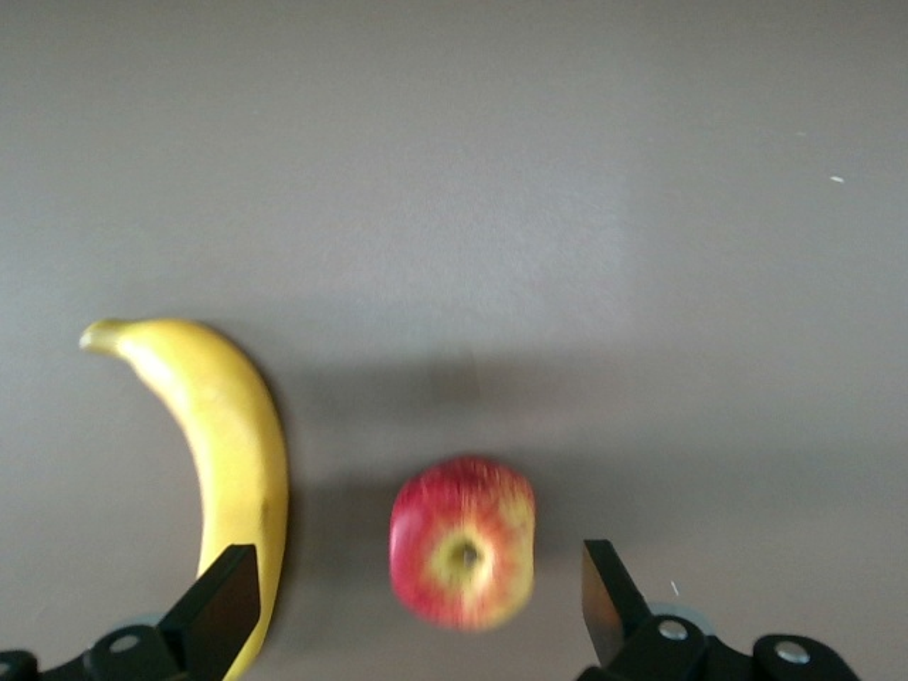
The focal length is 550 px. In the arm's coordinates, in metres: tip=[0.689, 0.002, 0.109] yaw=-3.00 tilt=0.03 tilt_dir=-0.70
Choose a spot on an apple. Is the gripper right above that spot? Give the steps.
Apple: at (461, 517)
Where the gripper would land: (443, 452)
Offset right in the image: about 0.011 m
Offset up in the image: about -0.018 m
Image right, in the arm's axes = (cos(yaw), sin(yaw)) = (cos(-3.00), sin(-3.00)) = (-0.990, -0.141)
Image up, in the arm's axes = (-sin(yaw), cos(yaw)) = (0.141, -0.990)
Move = offset right * image right + offset up * image up = 0.011 * (-0.990, -0.141) + (-0.018) * (0.141, -0.990) = (-0.013, 0.016) m
New position = tip + move = (0.689, 0.002) + (-0.013, 0.016) = (0.676, 0.018) m
Length of the move = sqrt((-0.013)^2 + 0.016^2) = 0.021 m
Lined up (within 0.02 m)? 0.021 >= 0.02, so no
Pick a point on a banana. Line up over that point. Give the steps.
Banana: at (200, 375)
Where the gripper would land: (443, 452)
Offset right in the image: about -0.115 m
Offset up in the image: about 0.045 m
Image right, in the arm's axes = (cos(yaw), sin(yaw)) = (cos(-3.00), sin(-3.00)) = (-0.990, -0.141)
Image up, in the arm's axes = (-sin(yaw), cos(yaw)) = (0.141, -0.990)
Move = offset right * image right + offset up * image up = -0.115 * (-0.990, -0.141) + 0.045 * (0.141, -0.990) = (0.120, -0.028) m
New position = tip + move = (0.689, 0.002) + (0.120, -0.028) = (0.809, -0.026) m
Length of the move = sqrt(0.120^2 + (-0.028)^2) = 0.123 m
Already lined up (within 0.02 m)? 0.123 >= 0.02, so no
